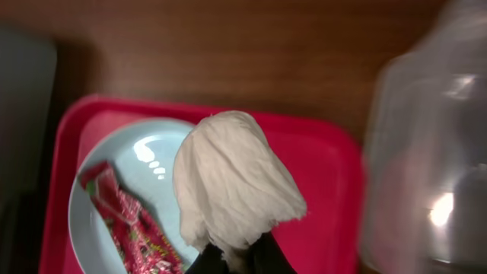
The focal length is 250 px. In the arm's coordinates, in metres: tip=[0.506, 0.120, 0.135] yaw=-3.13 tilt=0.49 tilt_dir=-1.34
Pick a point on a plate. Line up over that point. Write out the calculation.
Plate: pixel (139, 148)
Where the gripper would land: (258, 180)
Gap right in the image ~ -0.116 m
Gap up in the image ~ 0.029 m
Image right, in the arm's axes = (cos(yaw), sin(yaw)) = (cos(-3.13), sin(-3.13)) = (-1.000, -0.012)
Image up, in the arm's axes = (-sin(yaw), cos(yaw)) = (0.012, -1.000)
Move = gap right * image right + gap up * image up = -0.116 * (-1.000, -0.012) + 0.029 * (0.012, -1.000) = (0.116, -0.028) m
Goal = tip + move = (0.506, 0.120) + (0.116, -0.028) = (0.622, 0.092) m
Distance to move = sqrt(0.116**2 + (-0.028)**2) = 0.119 m
Lined up before the move (within 0.02 m)? 0.119 >= 0.02, so no
